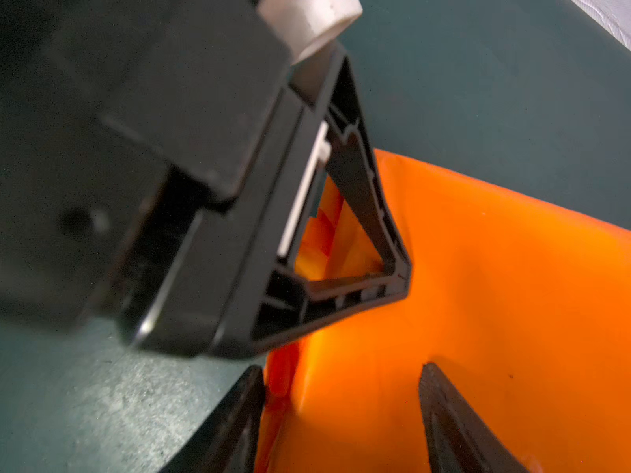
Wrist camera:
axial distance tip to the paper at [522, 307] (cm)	3.4
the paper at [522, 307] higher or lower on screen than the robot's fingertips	higher
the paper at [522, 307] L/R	right
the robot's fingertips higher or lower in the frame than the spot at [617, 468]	higher
